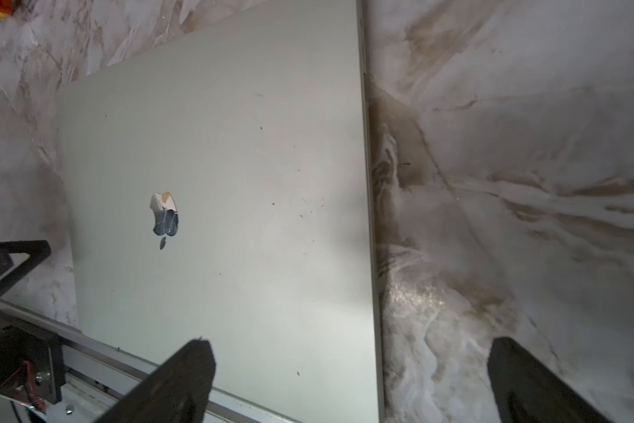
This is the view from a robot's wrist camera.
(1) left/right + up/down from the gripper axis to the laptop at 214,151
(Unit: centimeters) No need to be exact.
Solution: left: 9 centimeters / up: 2 centimeters
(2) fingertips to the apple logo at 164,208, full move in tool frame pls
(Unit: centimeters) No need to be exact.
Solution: left: 14 centimeters / down: 2 centimeters / forward: 12 centimeters
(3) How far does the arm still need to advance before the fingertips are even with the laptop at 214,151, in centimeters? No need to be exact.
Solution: roughly 11 centimeters
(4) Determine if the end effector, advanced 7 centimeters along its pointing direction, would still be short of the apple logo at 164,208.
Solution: yes
